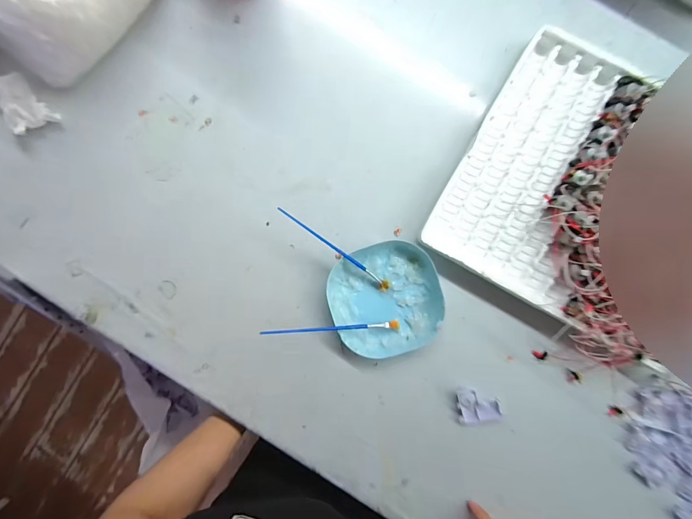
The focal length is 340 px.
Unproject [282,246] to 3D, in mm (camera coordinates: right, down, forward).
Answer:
(-82, -17, 433)

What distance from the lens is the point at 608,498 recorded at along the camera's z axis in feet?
1.37

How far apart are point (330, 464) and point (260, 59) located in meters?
0.53

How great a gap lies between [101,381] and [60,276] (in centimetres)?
104.3

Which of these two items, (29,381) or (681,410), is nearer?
(681,410)

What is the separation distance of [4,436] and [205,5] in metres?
1.70

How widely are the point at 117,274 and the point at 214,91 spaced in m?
0.27

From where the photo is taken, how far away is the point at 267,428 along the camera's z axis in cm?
43.6

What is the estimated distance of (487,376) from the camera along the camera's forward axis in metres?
0.42

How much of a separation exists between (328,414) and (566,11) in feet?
1.91

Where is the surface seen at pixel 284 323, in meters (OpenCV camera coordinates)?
(-0.080, 0.083, 0.436)

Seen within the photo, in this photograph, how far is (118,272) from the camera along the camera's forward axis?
44.8 centimetres

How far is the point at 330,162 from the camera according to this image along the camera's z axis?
0.44 meters

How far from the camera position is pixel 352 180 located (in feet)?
1.44

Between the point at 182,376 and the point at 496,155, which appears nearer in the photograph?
the point at 496,155

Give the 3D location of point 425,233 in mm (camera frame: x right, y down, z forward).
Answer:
(92, -30, 393)

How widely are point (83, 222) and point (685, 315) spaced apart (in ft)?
3.42

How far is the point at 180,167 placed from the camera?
44.8 centimetres

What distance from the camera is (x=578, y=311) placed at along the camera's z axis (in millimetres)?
373

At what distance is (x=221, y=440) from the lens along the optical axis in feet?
1.46
